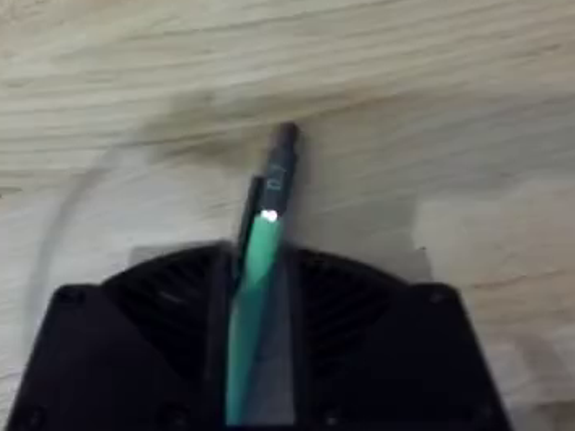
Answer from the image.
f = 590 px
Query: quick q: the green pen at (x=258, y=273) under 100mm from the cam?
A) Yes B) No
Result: B
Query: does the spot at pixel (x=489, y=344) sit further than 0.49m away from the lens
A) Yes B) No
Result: B
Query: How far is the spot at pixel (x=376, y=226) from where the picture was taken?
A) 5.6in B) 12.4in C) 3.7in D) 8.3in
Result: D
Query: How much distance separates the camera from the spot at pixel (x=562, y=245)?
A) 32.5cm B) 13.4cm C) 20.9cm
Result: C
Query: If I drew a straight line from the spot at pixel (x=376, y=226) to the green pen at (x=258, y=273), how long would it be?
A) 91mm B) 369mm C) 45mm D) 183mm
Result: C
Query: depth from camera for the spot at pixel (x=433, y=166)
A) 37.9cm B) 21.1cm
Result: B
